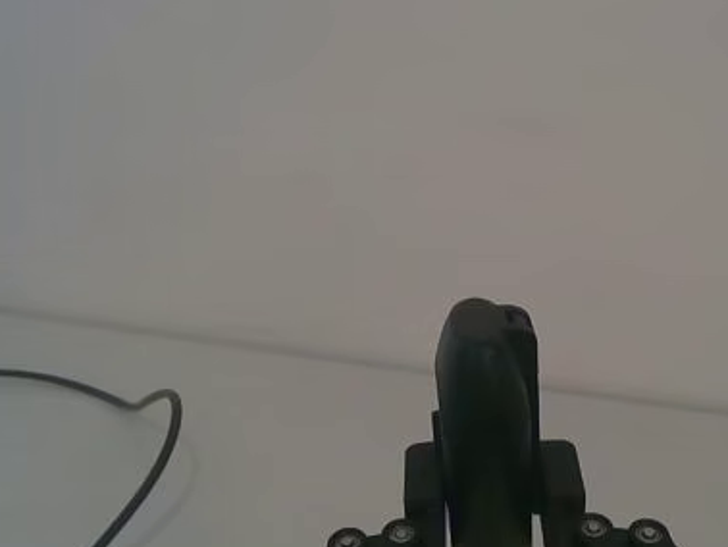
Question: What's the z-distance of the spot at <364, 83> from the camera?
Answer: Depth: 19.6 inches.

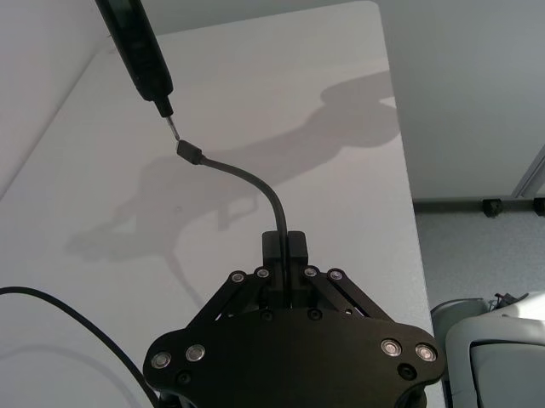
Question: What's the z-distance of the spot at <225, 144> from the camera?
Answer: Depth: 16.7 inches.

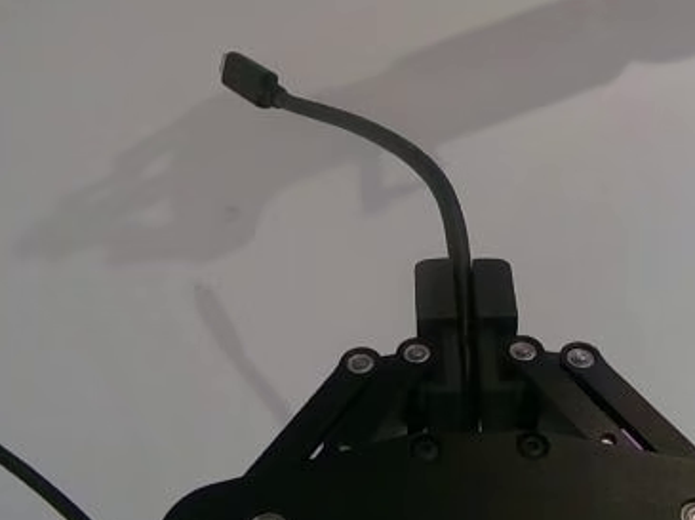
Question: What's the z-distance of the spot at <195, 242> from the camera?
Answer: Depth: 14.8 inches.

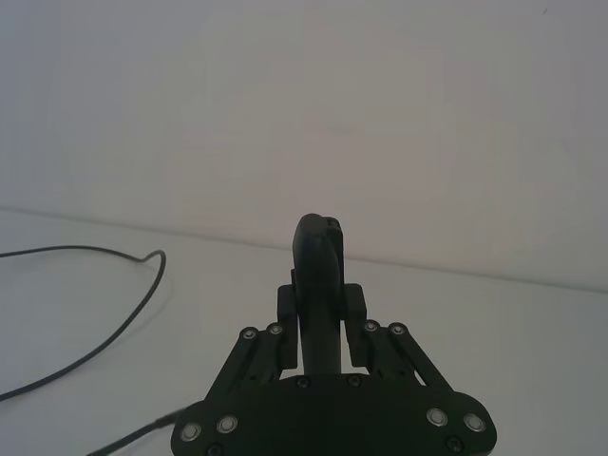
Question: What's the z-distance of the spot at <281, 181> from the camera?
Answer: Depth: 20.7 inches.

